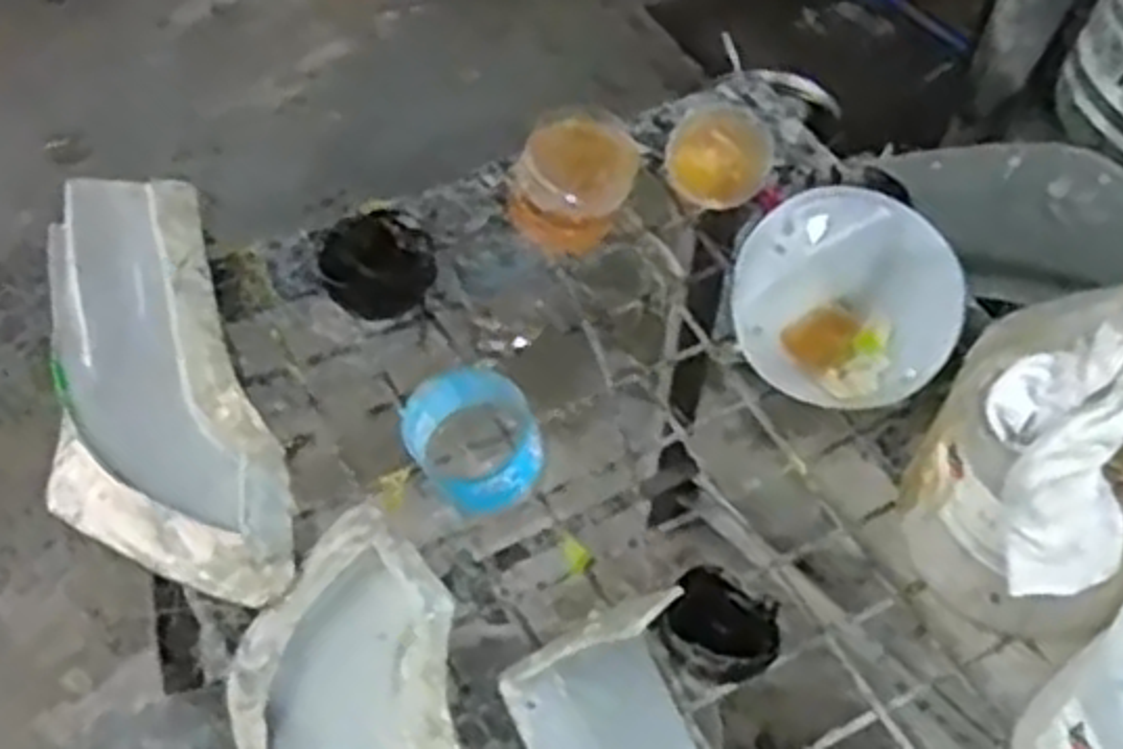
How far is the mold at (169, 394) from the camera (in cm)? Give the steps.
Edge pixels: (172, 179), (169, 579)
Physical size ≈ 28.1 cm
Size in the image = √((172 - 169)² + (579 - 179)²) = 400 px
Focal length ≈ 1230 px
Depth = focal length × physical size / size in the image = 1230 × 28.1 / 400 = 86.4 cm
